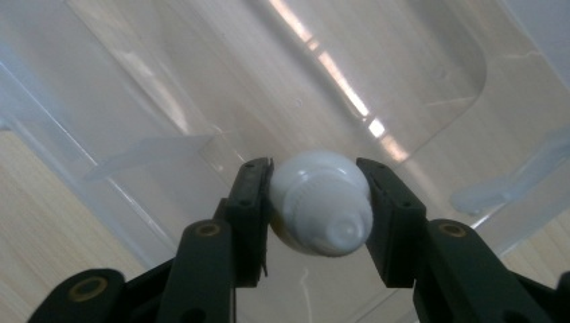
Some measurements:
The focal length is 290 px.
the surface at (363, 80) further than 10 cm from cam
Yes
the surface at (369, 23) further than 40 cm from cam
No
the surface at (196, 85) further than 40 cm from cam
No
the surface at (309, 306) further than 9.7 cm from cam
Yes
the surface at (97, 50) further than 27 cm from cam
No
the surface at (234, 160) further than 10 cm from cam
Yes
